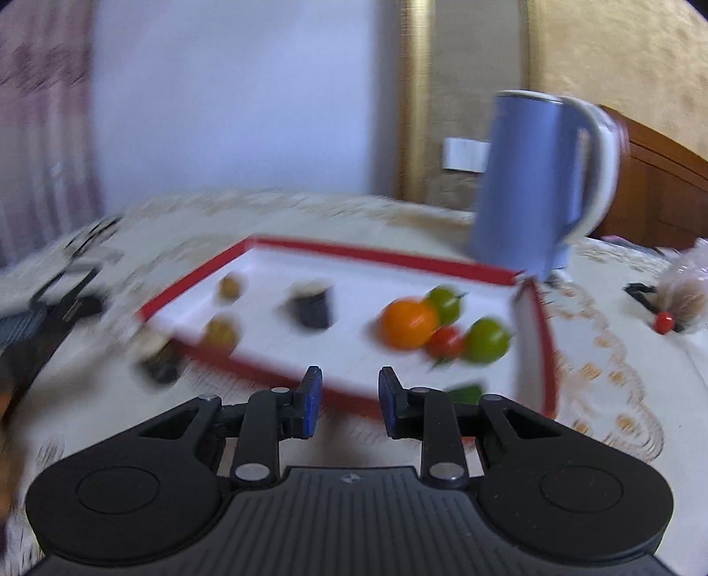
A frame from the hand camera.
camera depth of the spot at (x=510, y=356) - 24 cm.
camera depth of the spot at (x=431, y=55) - 69 cm.
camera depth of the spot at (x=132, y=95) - 86 cm.
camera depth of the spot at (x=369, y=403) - 18 cm.
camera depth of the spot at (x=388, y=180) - 96 cm.
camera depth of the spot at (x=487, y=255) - 39 cm.
